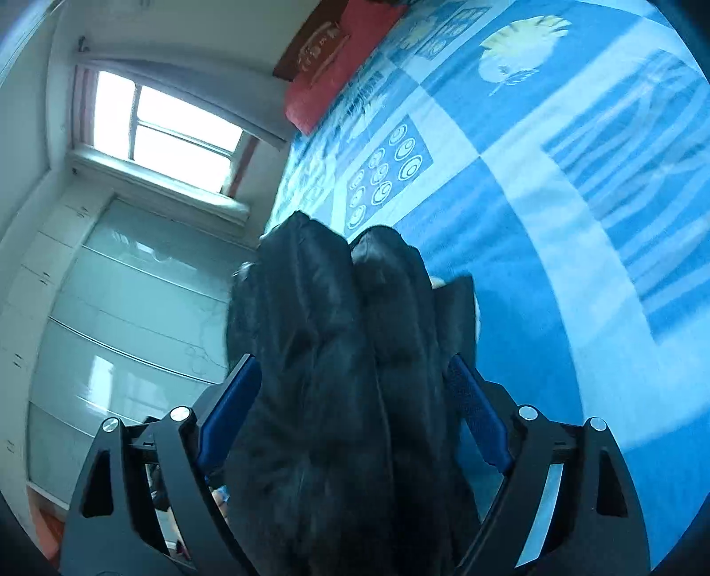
pixel (442,177) depth beyond pixel (522,110) (m): 0.07
pixel (167,229) to pixel (248,383) straight line (m): 2.63
pixel (167,229) z distance from camera (m): 2.04
depth reading for pixel (285,95) (m): 1.26
dist pixel (522,110) to pixel (285,95) (m): 1.57
depth at pixel (178,375) (m): 1.68
